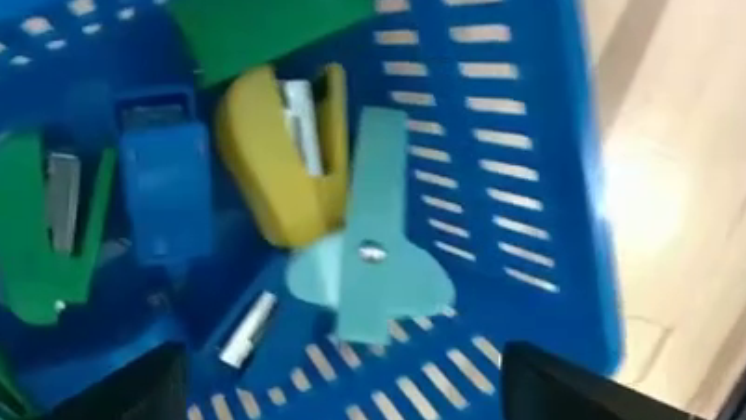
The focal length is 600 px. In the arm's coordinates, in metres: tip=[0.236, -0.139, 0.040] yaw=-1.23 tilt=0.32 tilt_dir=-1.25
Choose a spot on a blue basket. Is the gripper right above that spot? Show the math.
Blue basket: at (248, 288)
Spot straight below the gripper: (334, 348)
Error right in the image ≈ -0.009 m
Error up in the image ≈ -0.001 m
Image right, in the arm's axes = (cos(yaw), sin(yaw)) = (cos(-1.23), sin(-1.23)) = (0.334, -0.942)
Image up, in the arm's axes = (-sin(yaw), cos(yaw)) = (0.942, 0.334)
Move = error right * image right + error up * image up = -0.009 * (0.334, -0.942) + (-0.001) * (0.942, 0.334) = (-0.004, 0.008) m
Goal = tip + move = (0.236, -0.139) + (-0.004, 0.008) = (0.232, -0.131) m
Distance to move = sqrt((-0.004)^2 + 0.008^2) = 0.009 m
Lined up (within 0.02 m)? 0.009 < 0.02, so yes
